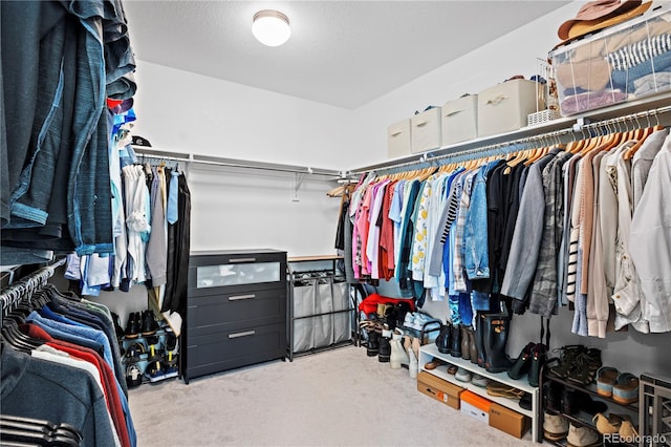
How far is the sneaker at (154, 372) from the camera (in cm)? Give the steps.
Edges: (156, 360), (156, 382)
Physical size across the line of sight ≈ 17.4 cm
Size in pixels = 382 − 360 = 22 px
Focal length ≈ 350 px
Depth = focal length × physical size / size in pixels = 350 × 17.4 / 22 = 276.8 cm
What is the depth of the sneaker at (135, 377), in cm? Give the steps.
Edges: (134, 364), (134, 388)
Physical size across the line of sight ≈ 18.3 cm
Size in pixels = 388 − 364 = 24 px
Depth = focal length × physical size / size in pixels = 350 × 18.3 / 24 = 266.9 cm
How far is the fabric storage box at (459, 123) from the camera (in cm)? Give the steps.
Edges: (459, 97), (459, 143)
Physical size across the line of sight ≈ 31.9 cm
Size in pixels = 143 − 97 = 46 px
Depth = focal length × physical size / size in pixels = 350 × 31.9 / 46 = 242.7 cm
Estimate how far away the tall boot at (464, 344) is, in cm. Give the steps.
Edges: (465, 326), (465, 360)
Physical size across the line of sight ≈ 24.5 cm
Size in pixels = 360 − 326 = 34 px
Depth = focal length × physical size / size in pixels = 350 × 24.5 / 34 = 252.2 cm
